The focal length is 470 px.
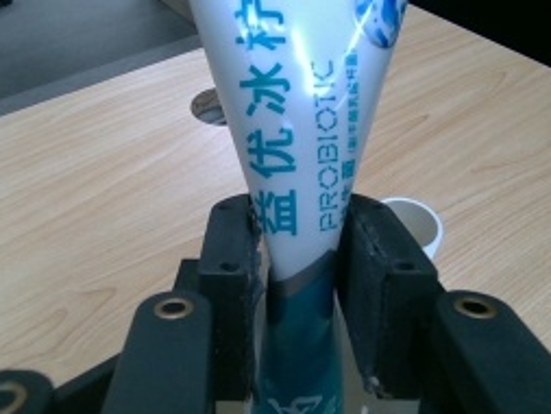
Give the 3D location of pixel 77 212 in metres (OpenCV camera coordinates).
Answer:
(-0.118, 0.003, 0.273)

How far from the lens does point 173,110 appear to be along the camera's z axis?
13.66 inches

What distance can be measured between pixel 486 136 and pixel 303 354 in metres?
0.290

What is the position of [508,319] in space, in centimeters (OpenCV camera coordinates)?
(3.4, 1.6, 7.1)

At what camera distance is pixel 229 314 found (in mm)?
77

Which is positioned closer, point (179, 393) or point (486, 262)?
point (179, 393)

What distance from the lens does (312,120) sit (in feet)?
0.254

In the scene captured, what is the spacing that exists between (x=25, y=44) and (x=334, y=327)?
186.9 centimetres

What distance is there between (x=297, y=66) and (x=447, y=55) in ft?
1.252

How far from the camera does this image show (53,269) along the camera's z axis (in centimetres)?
24.5

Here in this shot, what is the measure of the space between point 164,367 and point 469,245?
0.241 meters

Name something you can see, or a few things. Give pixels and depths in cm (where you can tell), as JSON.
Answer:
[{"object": "white mug", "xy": [421, 227]}, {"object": "white toothpaste tube", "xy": [299, 110], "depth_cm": 7.6}]

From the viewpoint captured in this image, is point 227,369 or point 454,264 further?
point 454,264

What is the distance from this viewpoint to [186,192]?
0.944ft

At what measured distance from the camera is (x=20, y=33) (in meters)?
1.677

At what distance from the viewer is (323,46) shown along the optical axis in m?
0.073

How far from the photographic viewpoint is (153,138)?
32.4 cm

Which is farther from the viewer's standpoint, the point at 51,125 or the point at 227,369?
the point at 51,125
